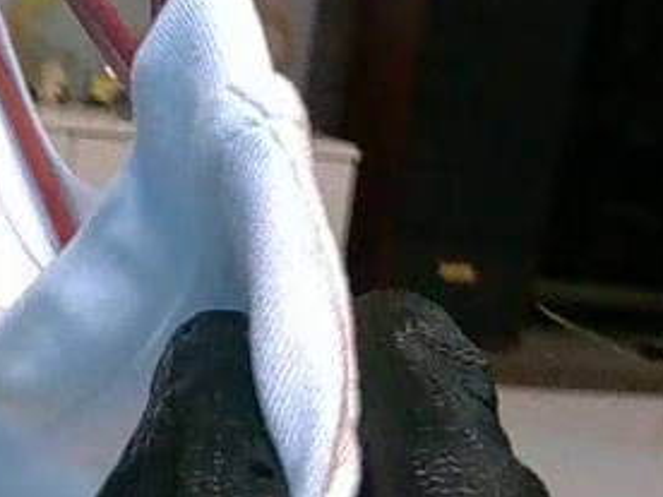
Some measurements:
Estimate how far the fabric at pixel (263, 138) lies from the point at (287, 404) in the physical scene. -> 0.8 inches.
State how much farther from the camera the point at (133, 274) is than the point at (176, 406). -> 1.2 inches.
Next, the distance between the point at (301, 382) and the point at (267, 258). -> 0.4 inches.
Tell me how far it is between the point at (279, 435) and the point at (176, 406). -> 0.3 inches.
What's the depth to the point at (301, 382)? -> 2.7 inches.
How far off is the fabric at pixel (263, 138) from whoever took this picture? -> 3.0 inches.
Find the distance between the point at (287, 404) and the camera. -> 2.7 inches.
